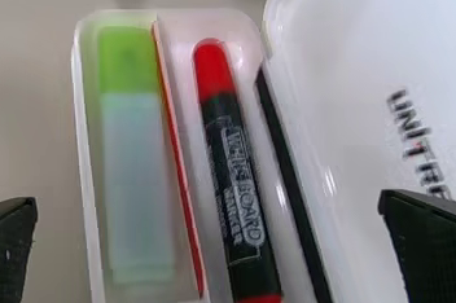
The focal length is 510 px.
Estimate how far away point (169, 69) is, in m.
0.25
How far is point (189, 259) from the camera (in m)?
0.21
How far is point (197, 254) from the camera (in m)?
0.20
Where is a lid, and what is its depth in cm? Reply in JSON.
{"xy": [415, 80], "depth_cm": 18.2}
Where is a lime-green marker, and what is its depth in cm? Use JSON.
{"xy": [135, 166], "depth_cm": 21.7}
